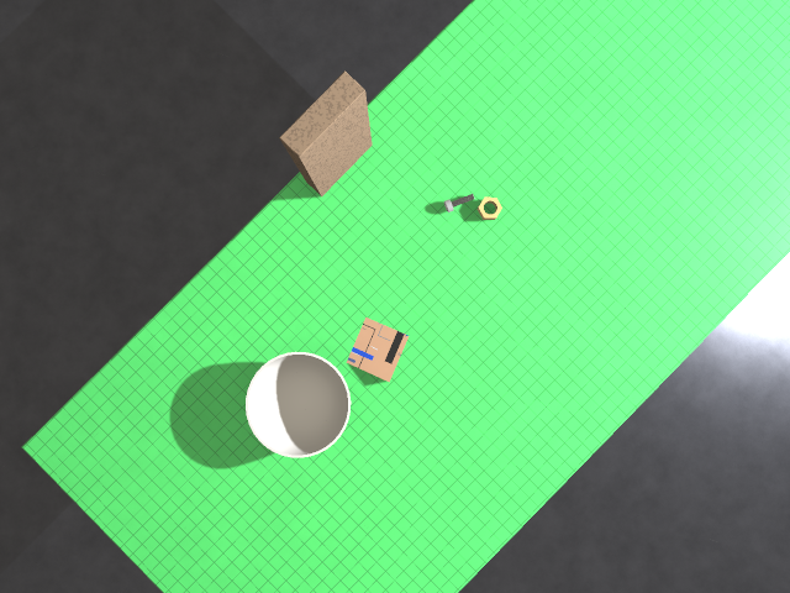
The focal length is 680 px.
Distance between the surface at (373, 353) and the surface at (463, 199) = 22.0 cm
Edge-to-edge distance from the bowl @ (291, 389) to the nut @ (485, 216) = 25.7 cm
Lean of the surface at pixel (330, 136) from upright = 0°
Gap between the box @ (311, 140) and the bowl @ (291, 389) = 19.2 cm
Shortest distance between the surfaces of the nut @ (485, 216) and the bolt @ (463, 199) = 0.9 cm
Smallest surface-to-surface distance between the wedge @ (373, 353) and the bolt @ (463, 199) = 16.0 cm
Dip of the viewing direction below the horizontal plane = 87°
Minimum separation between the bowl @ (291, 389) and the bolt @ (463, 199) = 23.5 cm
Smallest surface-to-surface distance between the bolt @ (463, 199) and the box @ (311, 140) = 11.5 cm
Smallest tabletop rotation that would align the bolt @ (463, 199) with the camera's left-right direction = 21°
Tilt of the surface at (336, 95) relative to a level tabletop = 0°
